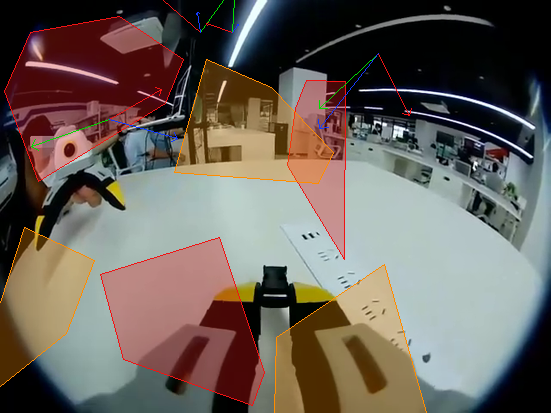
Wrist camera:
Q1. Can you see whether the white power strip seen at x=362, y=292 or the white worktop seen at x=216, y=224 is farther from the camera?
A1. I'd go with the white worktop.

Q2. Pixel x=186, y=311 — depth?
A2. 12 centimetres.

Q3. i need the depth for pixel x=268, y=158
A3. Looks like 211 centimetres.

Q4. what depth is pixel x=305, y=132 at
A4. Around 407 centimetres.

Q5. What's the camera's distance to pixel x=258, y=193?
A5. It's about 36 centimetres away.

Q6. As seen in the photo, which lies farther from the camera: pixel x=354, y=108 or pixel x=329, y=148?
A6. It's pixel x=354, y=108.

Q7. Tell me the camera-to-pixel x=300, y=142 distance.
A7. Roughly 455 centimetres.

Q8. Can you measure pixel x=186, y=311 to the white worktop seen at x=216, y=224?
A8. 14 centimetres

